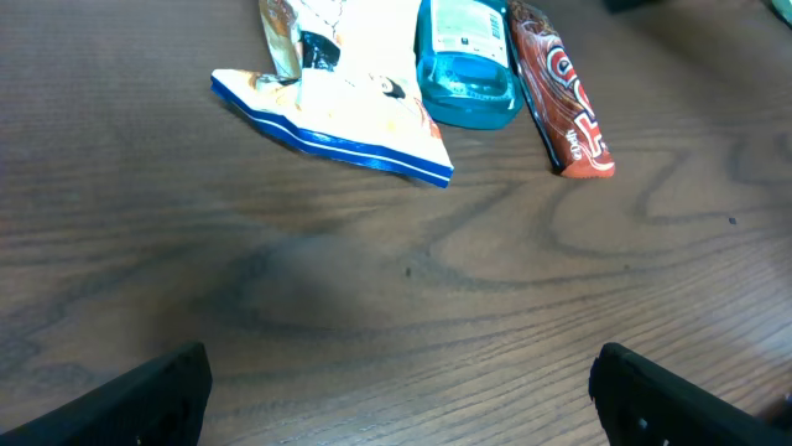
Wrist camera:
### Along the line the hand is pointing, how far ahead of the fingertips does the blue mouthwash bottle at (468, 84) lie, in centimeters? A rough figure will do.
21 centimeters or so.

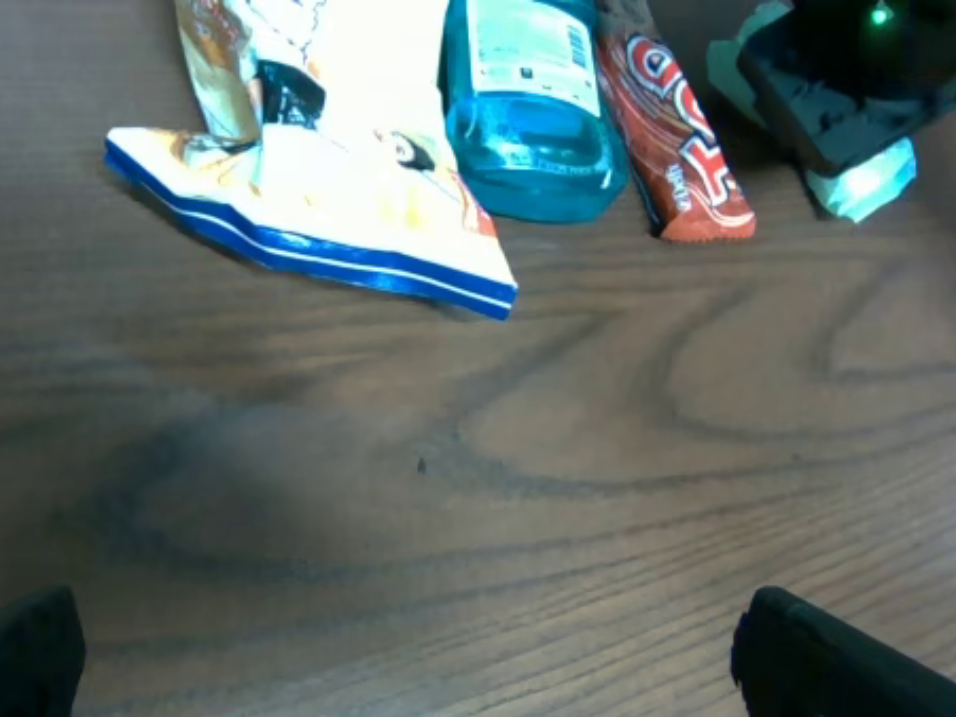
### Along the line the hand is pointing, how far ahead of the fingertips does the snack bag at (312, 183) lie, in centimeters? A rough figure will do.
13 centimeters or so.

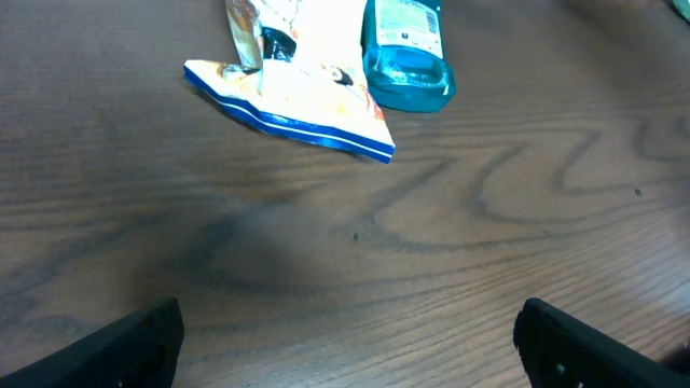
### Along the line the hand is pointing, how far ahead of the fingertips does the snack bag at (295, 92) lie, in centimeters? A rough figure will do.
15 centimeters or so.

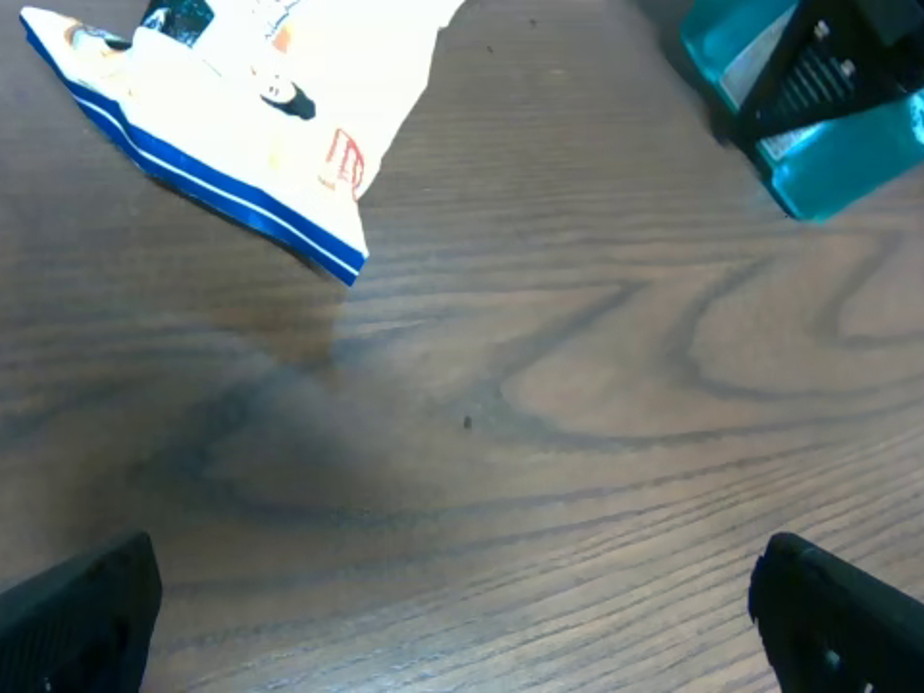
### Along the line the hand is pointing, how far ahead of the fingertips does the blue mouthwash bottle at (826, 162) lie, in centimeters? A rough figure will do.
25 centimeters or so.

